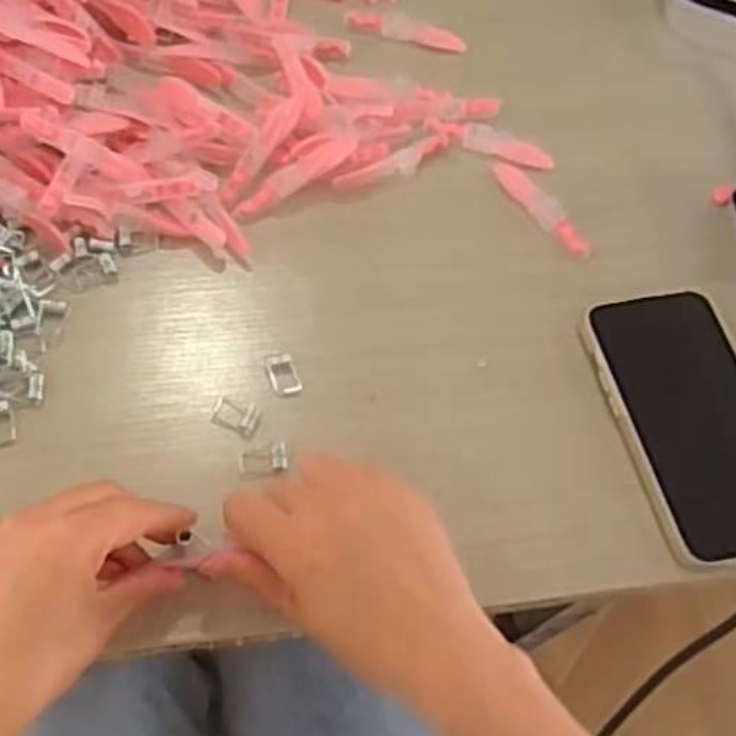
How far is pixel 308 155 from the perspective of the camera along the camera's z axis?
1.611ft

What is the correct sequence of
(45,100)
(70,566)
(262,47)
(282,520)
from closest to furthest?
(70,566) → (282,520) → (45,100) → (262,47)

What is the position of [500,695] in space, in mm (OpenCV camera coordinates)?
(48, 124, 324)

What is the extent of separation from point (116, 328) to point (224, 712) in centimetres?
21.4

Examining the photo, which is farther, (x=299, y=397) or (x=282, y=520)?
(x=299, y=397)

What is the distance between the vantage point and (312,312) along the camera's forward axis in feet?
1.51

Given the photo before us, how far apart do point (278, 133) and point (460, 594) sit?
0.938 feet

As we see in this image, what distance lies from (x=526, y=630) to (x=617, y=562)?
1.491ft

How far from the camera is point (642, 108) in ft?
1.89

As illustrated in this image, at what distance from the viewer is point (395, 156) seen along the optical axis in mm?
514

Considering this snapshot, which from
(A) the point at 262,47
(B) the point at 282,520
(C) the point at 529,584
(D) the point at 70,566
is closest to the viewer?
(D) the point at 70,566

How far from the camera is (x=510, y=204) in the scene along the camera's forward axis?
51.4cm

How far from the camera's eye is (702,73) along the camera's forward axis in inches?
23.15

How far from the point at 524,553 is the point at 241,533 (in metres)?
0.14

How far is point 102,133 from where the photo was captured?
486mm

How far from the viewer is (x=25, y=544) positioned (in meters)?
0.30

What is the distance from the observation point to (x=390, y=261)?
0.49 meters

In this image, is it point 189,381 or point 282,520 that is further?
point 189,381

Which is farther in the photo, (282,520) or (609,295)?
(609,295)

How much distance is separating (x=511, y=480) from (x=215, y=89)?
0.30 metres

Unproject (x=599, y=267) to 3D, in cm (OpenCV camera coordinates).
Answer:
(12.4, -5.4, 49.7)

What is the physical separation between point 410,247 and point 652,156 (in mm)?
172

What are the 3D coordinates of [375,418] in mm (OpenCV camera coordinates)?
(2, 27, 435)
